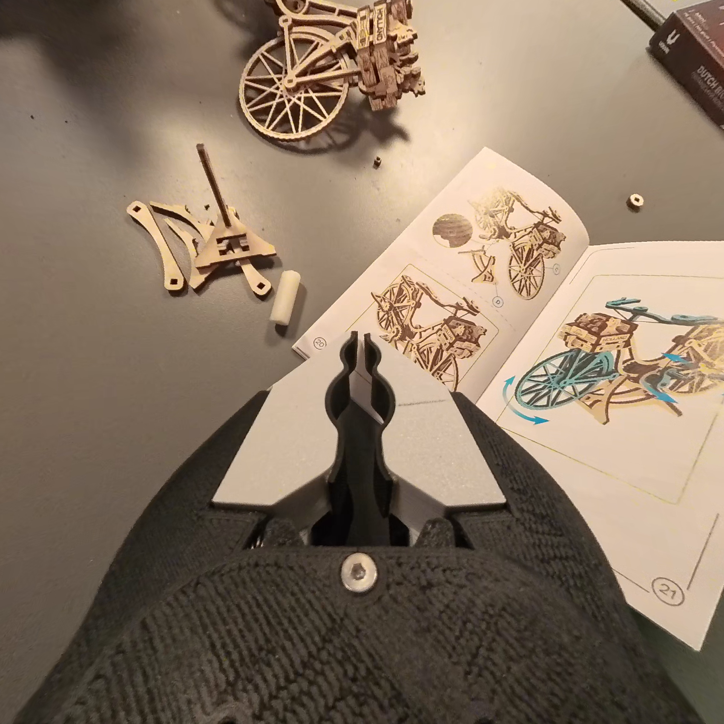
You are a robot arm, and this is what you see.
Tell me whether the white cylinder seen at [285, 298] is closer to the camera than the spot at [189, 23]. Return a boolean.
True
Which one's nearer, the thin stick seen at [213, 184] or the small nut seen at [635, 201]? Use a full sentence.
Between the thin stick seen at [213, 184] and the small nut seen at [635, 201], the one closer to the camera is the thin stick.
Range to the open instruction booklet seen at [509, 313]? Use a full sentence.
The camera sees the open instruction booklet seen at [509, 313] at a depth of 164 mm.
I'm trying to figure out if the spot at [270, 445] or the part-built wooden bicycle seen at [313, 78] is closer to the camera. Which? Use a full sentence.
The nearer to the camera, of the spot at [270, 445] and the part-built wooden bicycle seen at [313, 78], is the spot at [270, 445].
